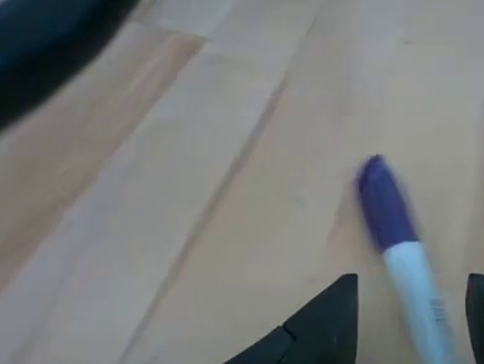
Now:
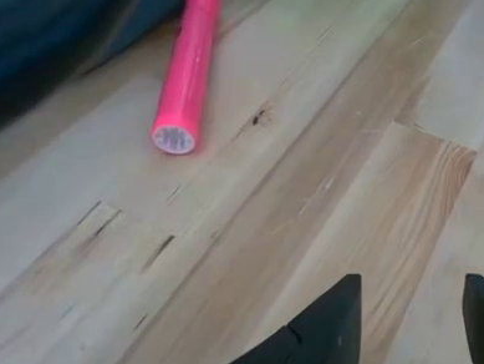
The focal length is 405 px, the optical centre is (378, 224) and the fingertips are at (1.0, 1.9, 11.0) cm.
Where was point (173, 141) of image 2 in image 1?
out of view
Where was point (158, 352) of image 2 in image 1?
out of view
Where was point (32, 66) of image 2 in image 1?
out of view
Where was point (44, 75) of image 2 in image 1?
out of view
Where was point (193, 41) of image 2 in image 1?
out of view
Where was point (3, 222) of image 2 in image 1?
out of view
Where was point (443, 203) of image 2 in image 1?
[162, 80]
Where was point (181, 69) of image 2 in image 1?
out of view
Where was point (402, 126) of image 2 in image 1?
[141, 25]
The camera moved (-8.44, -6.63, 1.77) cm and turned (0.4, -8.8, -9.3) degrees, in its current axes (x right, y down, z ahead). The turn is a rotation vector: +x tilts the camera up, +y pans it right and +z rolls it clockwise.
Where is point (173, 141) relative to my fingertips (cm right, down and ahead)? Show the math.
Match in image 1: out of view, so can't triangulate
Depth by eye ≈ 17.6 cm
Right of the camera = (x − centre x) × depth / focal length = (173 − 378) × 17.6 / 405 = -8.9 cm
Down from the camera = (y − centre y) × depth / focal length = (141 − 224) × 17.6 / 405 = -3.6 cm
From the fingertips = (right, down, depth) − fingertips = (-8.9, -3.6, 17.6) − (1.0, 1.9, 11.0) = (-9.9, -5.5, 6.6) cm
Would closing now pinch that exact spot? no
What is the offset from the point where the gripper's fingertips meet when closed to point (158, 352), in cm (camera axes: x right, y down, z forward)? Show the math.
Match in image 1: out of view, so can't triangulate
Depth by eye ≈ 13.4 cm
Right of the camera = (x − centre x) × depth / focal length = (158 − 378) × 13.4 / 405 = -7.3 cm
Down from the camera = (y − centre y) × depth / focal length = (352 − 224) × 13.4 / 405 = 4.2 cm
From the fingertips = (right, down, depth) − fingertips = (-7.3, 4.2, 13.4) − (1.0, 1.9, 11.0) = (-8.3, 2.3, 2.4) cm
Would closing now pinch that exact spot? no
